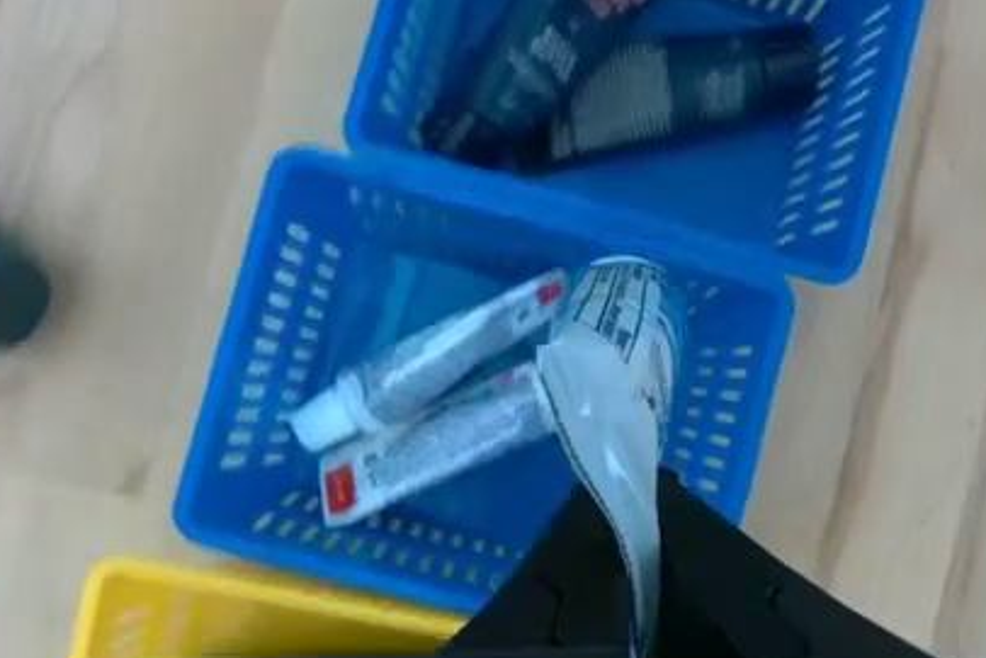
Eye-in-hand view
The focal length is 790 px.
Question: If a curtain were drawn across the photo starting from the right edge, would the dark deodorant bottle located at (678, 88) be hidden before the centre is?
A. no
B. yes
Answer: B. yes

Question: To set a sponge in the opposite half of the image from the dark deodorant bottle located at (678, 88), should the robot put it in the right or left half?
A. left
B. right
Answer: A. left

